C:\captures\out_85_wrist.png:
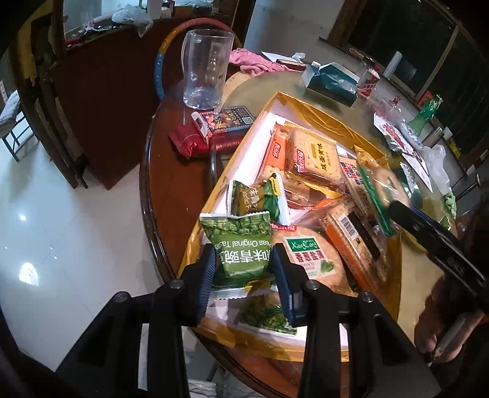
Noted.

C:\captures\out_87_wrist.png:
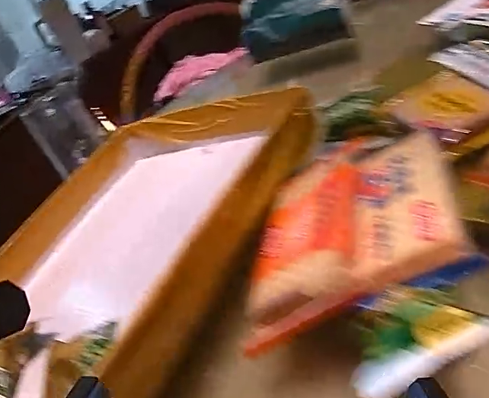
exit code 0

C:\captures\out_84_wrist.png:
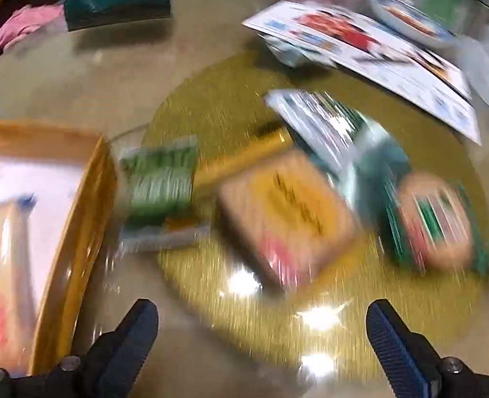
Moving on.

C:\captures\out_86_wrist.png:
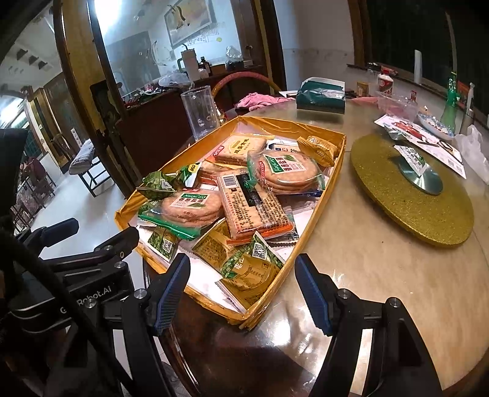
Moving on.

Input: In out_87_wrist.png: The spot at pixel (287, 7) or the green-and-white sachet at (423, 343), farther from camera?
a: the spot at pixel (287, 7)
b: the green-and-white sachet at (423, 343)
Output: a
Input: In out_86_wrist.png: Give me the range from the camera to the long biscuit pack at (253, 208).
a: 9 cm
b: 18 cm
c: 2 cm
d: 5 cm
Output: b
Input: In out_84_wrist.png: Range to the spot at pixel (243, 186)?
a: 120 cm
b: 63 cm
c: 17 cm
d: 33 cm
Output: c
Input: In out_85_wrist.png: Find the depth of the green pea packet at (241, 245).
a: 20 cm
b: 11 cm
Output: b
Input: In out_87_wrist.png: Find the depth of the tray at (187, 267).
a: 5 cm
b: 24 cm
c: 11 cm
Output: b
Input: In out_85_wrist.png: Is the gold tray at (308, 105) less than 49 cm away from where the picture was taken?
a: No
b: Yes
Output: b
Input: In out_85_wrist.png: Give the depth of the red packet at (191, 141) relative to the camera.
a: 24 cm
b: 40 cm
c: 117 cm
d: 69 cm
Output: a
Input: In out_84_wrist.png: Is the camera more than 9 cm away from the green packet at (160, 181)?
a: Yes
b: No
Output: a
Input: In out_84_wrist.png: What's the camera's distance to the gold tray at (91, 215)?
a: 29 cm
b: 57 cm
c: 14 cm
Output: c
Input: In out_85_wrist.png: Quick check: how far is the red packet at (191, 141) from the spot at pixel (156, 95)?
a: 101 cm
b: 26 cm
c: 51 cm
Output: a
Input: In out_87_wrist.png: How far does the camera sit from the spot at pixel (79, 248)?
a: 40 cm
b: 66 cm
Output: a
